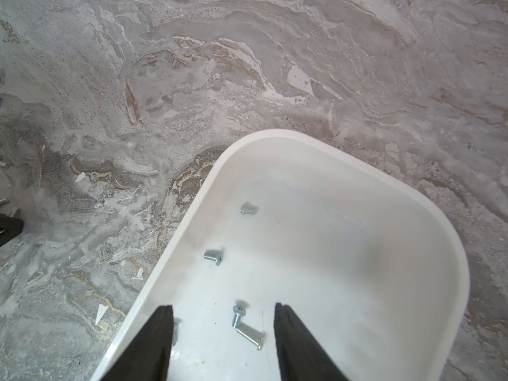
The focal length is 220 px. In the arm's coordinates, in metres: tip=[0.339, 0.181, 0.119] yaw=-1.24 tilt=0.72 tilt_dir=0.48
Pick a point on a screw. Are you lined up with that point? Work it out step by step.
Screw: pixel (239, 310)
Where the gripper would land if it went straight down: (241, 282)
Gap right in the picture ≈ -0.002 m
Gap up in the picture ≈ -0.021 m
Picture right, in the arm's axes = (cos(yaw), sin(yaw)) = (cos(-1.24), sin(-1.24)) = (0.325, -0.946)
Picture up, in the arm's axes = (-sin(yaw), cos(yaw)) = (0.946, 0.325)
Move = gap right × picture right + gap up × picture up = -0.002 × (0.325, -0.946) + (-0.021) × (0.946, 0.325) = (-0.021, -0.005) m
Target = tip + move = (0.339, 0.181) + (-0.021, -0.005) = (0.318, 0.176) m
Distance to move = √((-0.021)² + (-0.005)²) = 0.022 m
Lined up (within 0.02 m)? 0.022 ≥ 0.02, so no
